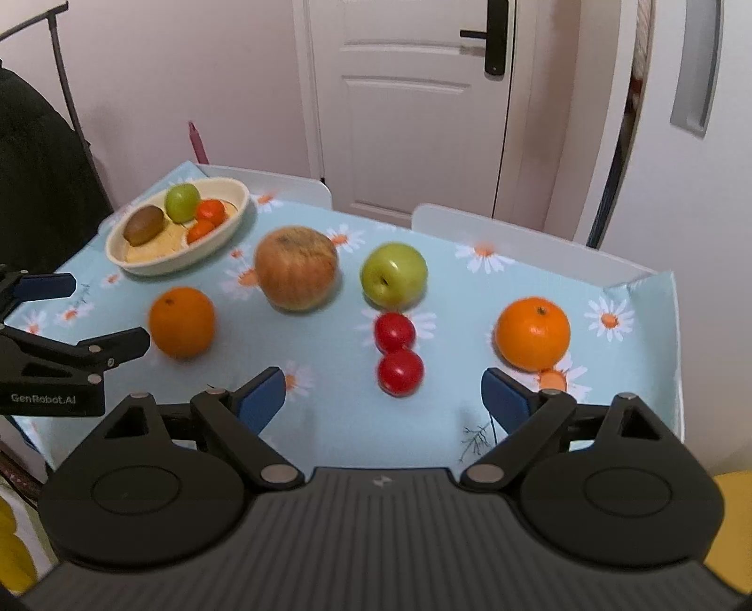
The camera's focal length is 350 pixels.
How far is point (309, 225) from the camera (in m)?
0.40
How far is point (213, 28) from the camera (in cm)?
77.6
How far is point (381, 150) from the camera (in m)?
1.30
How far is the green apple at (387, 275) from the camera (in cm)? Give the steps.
Real size: about 5.3 cm
Edge pixels: (361, 271), (426, 281)
Apparent size = sqrt((426 - 361)^2 + (281 - 271)^2) = 66 px
Depth = focal length * real size / apparent size = 350 * 5.3 / 66 = 28.1 cm
